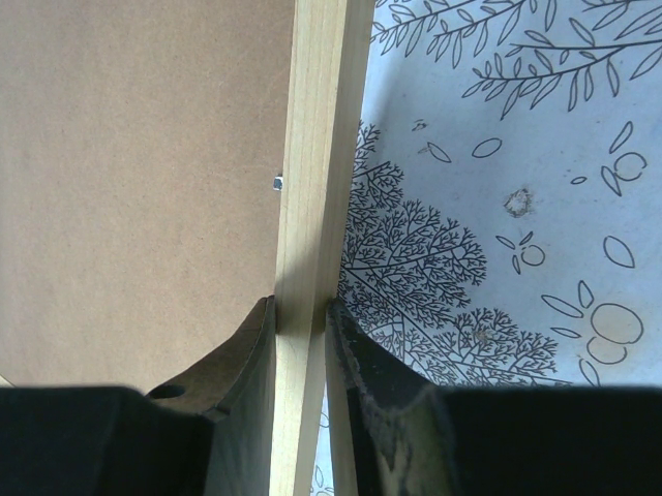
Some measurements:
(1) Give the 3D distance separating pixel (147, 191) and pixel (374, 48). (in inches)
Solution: 4.2 in
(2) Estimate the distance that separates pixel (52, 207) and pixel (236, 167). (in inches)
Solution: 5.2 in
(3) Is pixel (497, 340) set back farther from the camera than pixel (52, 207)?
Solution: no
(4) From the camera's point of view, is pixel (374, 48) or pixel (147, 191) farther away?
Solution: pixel (147, 191)
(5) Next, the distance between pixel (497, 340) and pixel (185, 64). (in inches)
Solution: 5.1 in
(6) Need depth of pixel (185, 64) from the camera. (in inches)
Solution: 5.8 in
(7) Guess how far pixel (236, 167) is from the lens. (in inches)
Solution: 5.9 in
